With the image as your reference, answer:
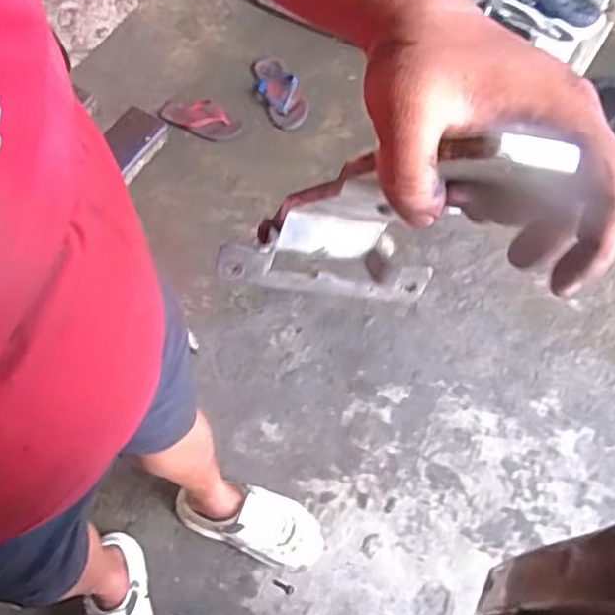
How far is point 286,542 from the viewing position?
4.128 feet

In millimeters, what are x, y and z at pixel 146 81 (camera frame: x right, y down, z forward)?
(-475, -658, 1893)

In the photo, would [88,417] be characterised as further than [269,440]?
No

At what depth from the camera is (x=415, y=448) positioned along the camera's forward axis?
1434mm

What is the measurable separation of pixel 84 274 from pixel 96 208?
3.9cm

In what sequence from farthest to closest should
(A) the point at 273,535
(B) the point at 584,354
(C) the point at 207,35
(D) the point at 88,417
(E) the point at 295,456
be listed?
(C) the point at 207,35 → (B) the point at 584,354 → (E) the point at 295,456 → (A) the point at 273,535 → (D) the point at 88,417

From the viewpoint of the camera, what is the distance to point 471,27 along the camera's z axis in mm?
299

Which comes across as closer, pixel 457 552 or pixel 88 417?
pixel 88 417

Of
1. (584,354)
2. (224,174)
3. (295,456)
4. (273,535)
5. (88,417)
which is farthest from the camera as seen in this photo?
(224,174)

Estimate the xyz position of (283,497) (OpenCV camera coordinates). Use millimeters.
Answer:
(-54, 388, 1322)

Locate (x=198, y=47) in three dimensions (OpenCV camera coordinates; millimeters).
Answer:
(-329, -763, 1930)

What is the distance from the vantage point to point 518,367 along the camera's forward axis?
60.51 inches

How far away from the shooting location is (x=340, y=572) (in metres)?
1.31

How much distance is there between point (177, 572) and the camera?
1.30 m

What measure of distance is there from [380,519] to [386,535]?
33 millimetres

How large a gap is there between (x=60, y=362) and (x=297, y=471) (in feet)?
3.60

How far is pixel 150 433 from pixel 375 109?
2.088ft

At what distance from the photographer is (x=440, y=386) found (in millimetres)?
1500

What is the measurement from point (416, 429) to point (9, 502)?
3.837ft

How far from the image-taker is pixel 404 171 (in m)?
0.28

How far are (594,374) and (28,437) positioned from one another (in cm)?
141.9

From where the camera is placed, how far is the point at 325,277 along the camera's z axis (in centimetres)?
48.4
